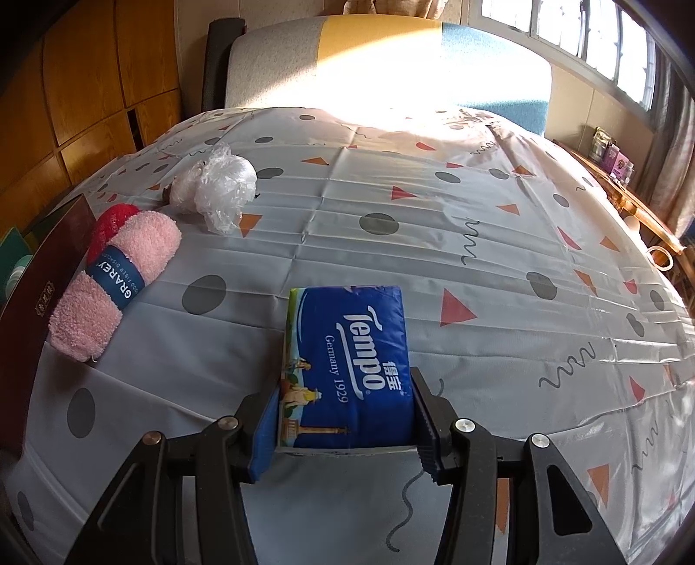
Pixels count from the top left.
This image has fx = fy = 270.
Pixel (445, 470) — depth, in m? approx. 0.064 m
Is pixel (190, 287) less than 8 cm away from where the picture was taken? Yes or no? no
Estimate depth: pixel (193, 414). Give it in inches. approx. 4.1 in
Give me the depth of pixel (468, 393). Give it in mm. approx. 119 mm
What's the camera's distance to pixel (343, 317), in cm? approx. 11.4 cm
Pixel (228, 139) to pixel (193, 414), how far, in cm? approx. 45.3 cm
